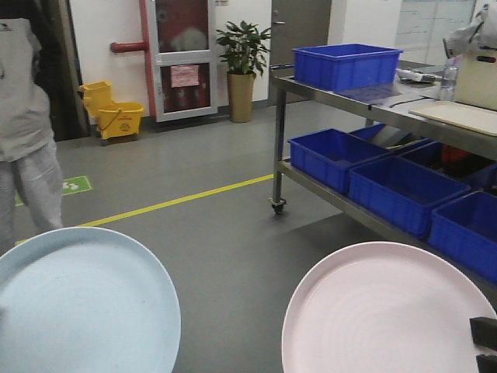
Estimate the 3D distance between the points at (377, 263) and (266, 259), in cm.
179.8
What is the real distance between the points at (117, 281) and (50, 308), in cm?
6.1
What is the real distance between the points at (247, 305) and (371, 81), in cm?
127.1
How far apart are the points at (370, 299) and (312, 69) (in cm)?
173.9
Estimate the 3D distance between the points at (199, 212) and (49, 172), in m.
0.998
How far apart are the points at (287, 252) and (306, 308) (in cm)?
178.1
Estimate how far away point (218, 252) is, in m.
2.121
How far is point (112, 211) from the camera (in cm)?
262.4
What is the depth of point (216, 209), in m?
2.524
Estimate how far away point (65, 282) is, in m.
0.358
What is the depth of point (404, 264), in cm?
36.3
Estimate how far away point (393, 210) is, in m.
1.705
